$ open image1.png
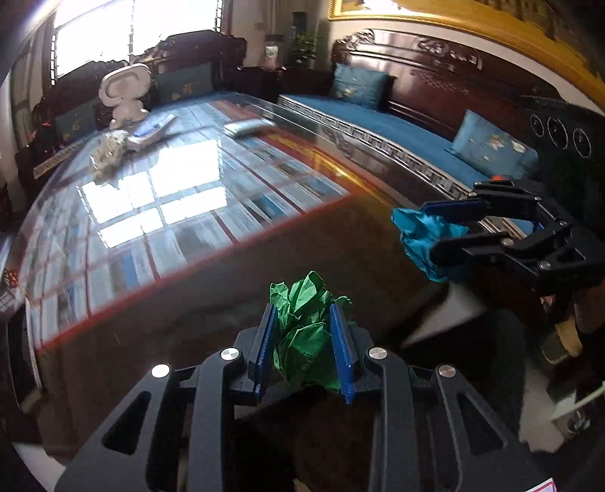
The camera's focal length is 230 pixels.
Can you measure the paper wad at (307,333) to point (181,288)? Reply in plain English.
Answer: Straight line: 166 mm.
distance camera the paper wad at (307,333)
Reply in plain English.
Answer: That's 115 mm.
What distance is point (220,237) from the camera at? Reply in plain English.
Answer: Approximately 276 mm.
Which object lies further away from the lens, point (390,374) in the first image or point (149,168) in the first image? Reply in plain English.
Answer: Point (149,168) in the first image, by depth.
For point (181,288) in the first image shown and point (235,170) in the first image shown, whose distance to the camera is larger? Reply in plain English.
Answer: Point (235,170) in the first image shown is farther.
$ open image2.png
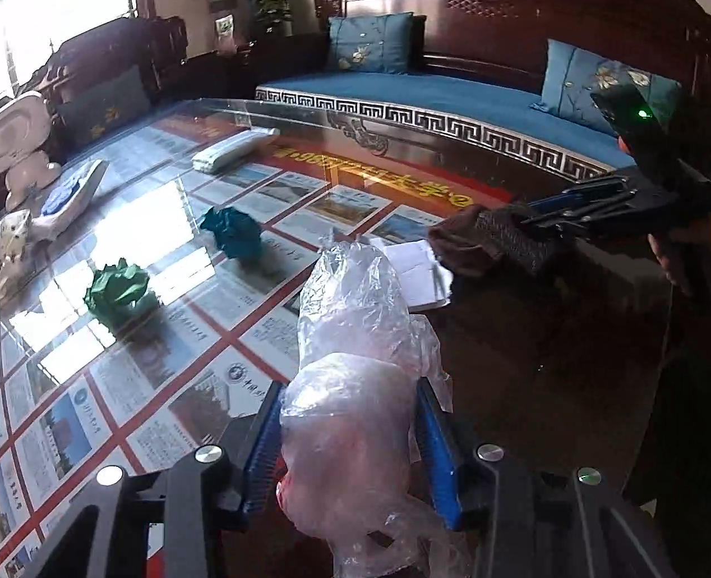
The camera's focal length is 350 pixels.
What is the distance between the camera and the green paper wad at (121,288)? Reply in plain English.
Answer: Close to 234 mm.
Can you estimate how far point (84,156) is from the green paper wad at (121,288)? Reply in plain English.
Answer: Best guess: 946 mm.
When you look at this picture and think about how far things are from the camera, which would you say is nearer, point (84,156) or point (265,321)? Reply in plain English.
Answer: Point (265,321) is nearer the lens.
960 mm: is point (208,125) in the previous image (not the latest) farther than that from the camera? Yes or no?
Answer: No
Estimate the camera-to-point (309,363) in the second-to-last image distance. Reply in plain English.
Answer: About 109 mm.
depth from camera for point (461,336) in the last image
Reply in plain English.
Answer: Around 214 mm.
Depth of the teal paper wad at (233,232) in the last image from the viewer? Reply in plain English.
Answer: Its depth is about 263 mm.
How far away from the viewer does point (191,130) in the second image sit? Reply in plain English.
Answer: The camera is 671 mm from point (191,130) in the second image.
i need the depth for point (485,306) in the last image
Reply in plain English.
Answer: Its depth is about 231 mm.
